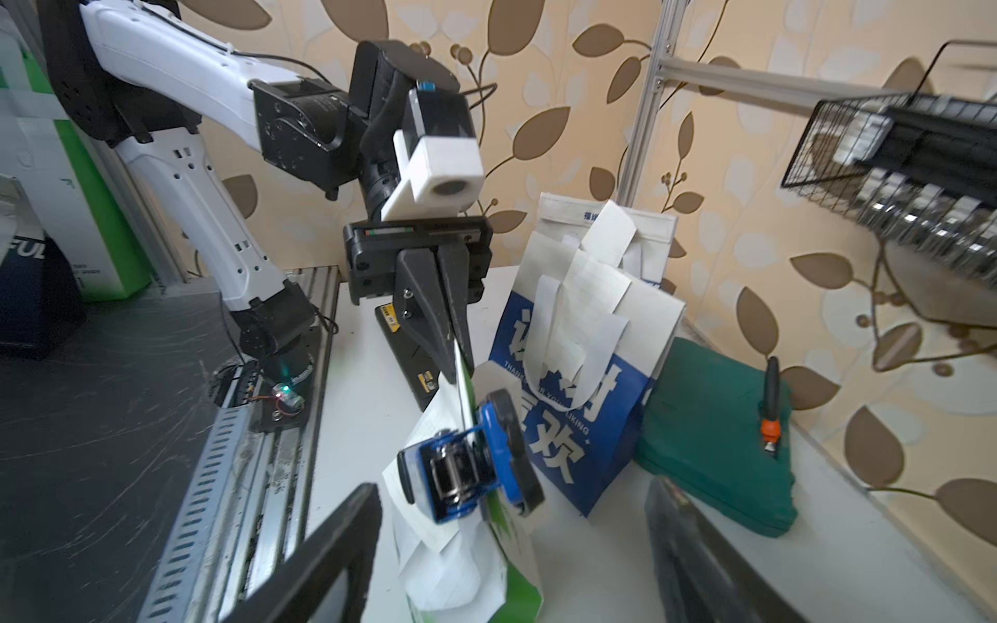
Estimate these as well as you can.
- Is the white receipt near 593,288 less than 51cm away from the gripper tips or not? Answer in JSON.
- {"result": true}
